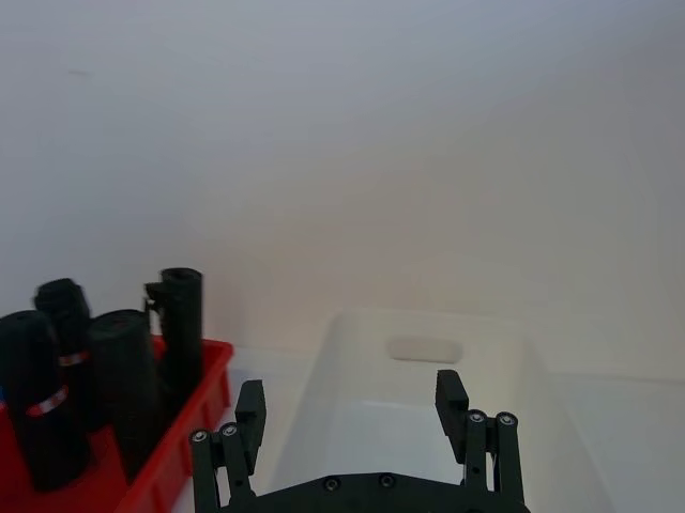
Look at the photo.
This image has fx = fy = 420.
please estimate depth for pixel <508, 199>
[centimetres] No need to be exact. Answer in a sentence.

The z-distance from the camera to pixel <508, 199> is 45 cm.

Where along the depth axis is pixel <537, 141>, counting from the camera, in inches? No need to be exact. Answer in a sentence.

In this image, the depth of pixel <537, 141> is roughly 17 in.

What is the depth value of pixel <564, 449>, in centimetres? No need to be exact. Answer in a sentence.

From the viewpoint of this photo, pixel <564, 449> is 29 cm away.

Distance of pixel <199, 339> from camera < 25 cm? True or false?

False

